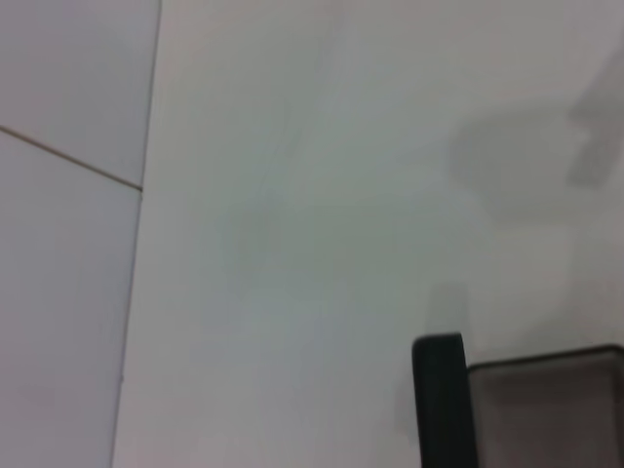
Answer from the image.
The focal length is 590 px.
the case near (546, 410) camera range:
23.5 centimetres
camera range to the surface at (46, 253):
37.5 centimetres
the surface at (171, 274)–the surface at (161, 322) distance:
3.3 centimetres
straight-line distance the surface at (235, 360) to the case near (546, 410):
17.6 centimetres
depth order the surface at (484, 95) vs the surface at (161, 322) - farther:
the surface at (161, 322)
